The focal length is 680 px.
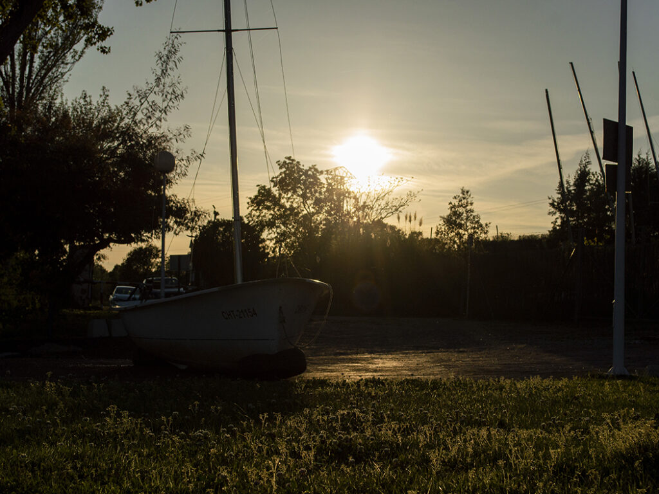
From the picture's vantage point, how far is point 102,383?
8789 mm

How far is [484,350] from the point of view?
14.5 metres

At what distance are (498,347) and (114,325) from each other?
388 inches

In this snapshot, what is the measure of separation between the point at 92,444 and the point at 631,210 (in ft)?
89.8

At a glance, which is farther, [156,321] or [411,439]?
[156,321]

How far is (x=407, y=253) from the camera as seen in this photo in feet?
96.2

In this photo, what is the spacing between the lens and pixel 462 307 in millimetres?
24906

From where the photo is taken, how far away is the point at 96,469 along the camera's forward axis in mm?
4258

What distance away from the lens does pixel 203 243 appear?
168 ft

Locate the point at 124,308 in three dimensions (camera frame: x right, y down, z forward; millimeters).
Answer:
(-3757, 1127, 12508)

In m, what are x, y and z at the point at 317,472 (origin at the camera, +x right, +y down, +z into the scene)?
(-0.07, 1.39, 4.20)

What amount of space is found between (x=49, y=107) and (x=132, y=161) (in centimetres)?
456

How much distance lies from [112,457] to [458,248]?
2729 cm

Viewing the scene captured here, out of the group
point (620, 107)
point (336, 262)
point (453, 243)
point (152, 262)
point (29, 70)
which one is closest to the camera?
point (620, 107)

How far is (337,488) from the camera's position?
383 cm

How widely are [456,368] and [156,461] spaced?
7.64 meters

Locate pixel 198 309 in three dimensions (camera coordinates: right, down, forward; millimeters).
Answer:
(-2062, 988, 10742)

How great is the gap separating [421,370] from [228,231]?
1896 inches

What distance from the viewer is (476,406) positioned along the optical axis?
21.7ft

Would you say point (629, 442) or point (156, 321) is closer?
point (629, 442)

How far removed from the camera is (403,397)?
7.34 metres

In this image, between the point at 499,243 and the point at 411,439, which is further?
the point at 499,243

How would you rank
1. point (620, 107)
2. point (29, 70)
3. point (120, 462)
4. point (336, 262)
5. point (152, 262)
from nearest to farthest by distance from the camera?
1. point (120, 462)
2. point (620, 107)
3. point (29, 70)
4. point (336, 262)
5. point (152, 262)
